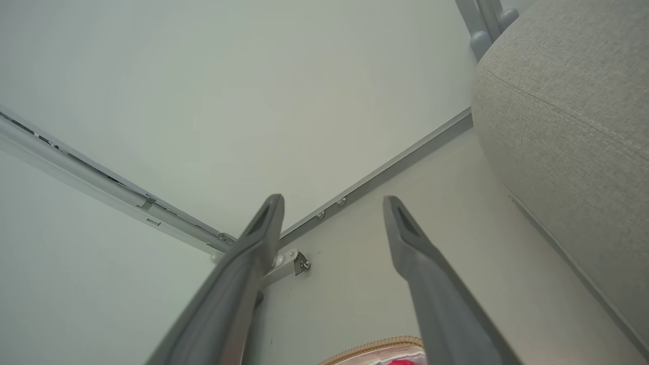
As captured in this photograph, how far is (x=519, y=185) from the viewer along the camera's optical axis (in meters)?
0.32

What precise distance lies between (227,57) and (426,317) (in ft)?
2.02

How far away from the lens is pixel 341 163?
731 millimetres

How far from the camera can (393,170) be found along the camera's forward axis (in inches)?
32.08

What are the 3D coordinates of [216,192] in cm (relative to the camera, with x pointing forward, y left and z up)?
(78.3, 33.9, -3.4)

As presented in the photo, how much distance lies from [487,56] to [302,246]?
2.561 ft

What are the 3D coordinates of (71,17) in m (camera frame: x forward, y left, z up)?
(0.464, 0.505, 0.330)

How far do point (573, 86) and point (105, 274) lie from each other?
850 mm

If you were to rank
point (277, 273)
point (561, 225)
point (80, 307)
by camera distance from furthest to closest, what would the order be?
1. point (277, 273)
2. point (80, 307)
3. point (561, 225)

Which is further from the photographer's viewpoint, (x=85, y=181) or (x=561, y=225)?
(x=85, y=181)

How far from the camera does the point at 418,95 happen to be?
24.18 inches

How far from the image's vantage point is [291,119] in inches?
25.31

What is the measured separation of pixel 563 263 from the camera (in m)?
0.39

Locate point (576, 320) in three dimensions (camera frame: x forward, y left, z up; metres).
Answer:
(0.343, -0.370, -0.203)

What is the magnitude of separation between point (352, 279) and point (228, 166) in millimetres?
472

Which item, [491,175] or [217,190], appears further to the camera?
[217,190]

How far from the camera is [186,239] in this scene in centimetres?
75.2

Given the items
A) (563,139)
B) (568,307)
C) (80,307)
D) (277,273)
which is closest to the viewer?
(563,139)

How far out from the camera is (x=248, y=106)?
61.6cm

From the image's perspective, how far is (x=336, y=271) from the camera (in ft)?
2.39

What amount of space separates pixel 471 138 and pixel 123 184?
3.319 feet

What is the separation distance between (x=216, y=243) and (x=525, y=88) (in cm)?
90.6

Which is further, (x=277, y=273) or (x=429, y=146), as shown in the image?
(x=277, y=273)
